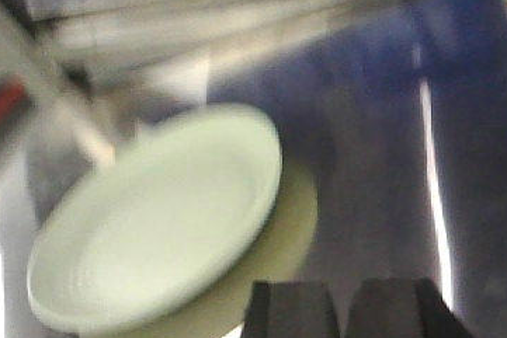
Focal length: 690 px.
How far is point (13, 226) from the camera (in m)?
0.70
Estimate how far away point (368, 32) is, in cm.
72.7
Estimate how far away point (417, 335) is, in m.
0.10
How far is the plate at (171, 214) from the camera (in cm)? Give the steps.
Physical size ≈ 22.5 cm
Edge pixels: (33, 310), (277, 141)
Size in pixels = sqrt((277 - 33)^2 + (310 - 141)^2) = 297 px
Distance = focal length * physical size / size in pixels = 690 * 22.5 / 297 = 52.3 cm
